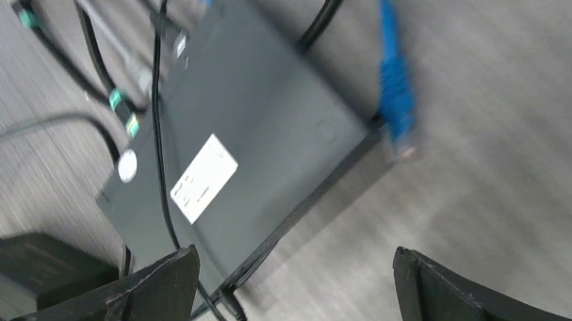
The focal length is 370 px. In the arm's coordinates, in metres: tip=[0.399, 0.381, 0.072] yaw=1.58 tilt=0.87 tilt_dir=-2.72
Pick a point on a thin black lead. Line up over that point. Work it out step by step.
Thin black lead: at (162, 176)
Where the gripper would land: (340, 239)
Offset right in the picture ≈ -0.093 m
Offset up in the picture ≈ 0.032 m
Picture right, in the arm's axes = (cos(yaw), sin(yaw)) = (cos(1.58), sin(1.58)) = (-0.009, 1.000)
Picture up, in the arm's axes = (-sin(yaw), cos(yaw)) = (-1.000, -0.009)
Move = offset right · picture right + offset up · picture up = -0.093 · (-0.009, 1.000) + 0.032 · (-1.000, -0.009) = (-0.031, -0.093) m
Target = tip + move = (0.399, 0.381) + (-0.031, -0.093) = (0.368, 0.288) m
Length of the move = √((-0.031)² + (-0.093)²) = 0.098 m
Lined up before the move (within 0.02 m)? 0.098 ≥ 0.02, so no
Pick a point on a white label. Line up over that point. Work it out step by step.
White label: at (203, 176)
Where the gripper would land: (340, 239)
Offset right in the picture ≈ -0.065 m
Offset up in the picture ≈ 0.033 m
Picture right, in the arm's axes = (cos(yaw), sin(yaw)) = (cos(1.58), sin(1.58)) = (-0.009, 1.000)
Picture up, in the arm's axes = (-sin(yaw), cos(yaw)) = (-1.000, -0.009)
Move = offset right · picture right + offset up · picture up = -0.065 · (-0.009, 1.000) + 0.033 · (-1.000, -0.009) = (-0.032, -0.065) m
Target = tip + move = (0.399, 0.381) + (-0.032, -0.065) = (0.367, 0.316) m
Length of the move = √((-0.032)² + (-0.065)²) = 0.072 m
Lined up before the move (within 0.02 m)? 0.072 ≥ 0.02, so no
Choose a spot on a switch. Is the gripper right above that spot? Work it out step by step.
Switch: at (253, 129)
Where the gripper would land: (340, 239)
Offset right in the picture ≈ -0.032 m
Offset up in the picture ≈ 0.054 m
Picture right, in the arm's axes = (cos(yaw), sin(yaw)) = (cos(1.58), sin(1.58)) = (-0.009, 1.000)
Picture up, in the arm's axes = (-sin(yaw), cos(yaw)) = (-1.000, -0.009)
Move = offset right · picture right + offset up · picture up = -0.032 · (-0.009, 1.000) + 0.054 · (-1.000, -0.009) = (-0.054, -0.032) m
Target = tip + move = (0.399, 0.381) + (-0.054, -0.032) = (0.345, 0.349) m
Length of the move = √((-0.054)² + (-0.032)²) = 0.063 m
Lined up (within 0.02 m)? 0.063 ≥ 0.02, so no
